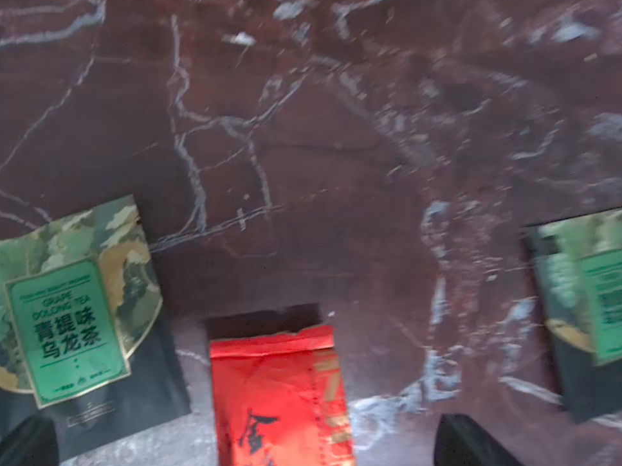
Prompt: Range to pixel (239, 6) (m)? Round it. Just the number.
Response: 0.19

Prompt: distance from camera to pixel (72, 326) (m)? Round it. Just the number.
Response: 0.17

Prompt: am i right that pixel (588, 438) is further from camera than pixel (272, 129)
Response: yep

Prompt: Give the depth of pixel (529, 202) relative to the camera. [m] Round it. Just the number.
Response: 0.24

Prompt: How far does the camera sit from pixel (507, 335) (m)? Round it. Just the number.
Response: 0.24

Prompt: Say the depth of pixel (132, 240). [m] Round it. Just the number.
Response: 0.18

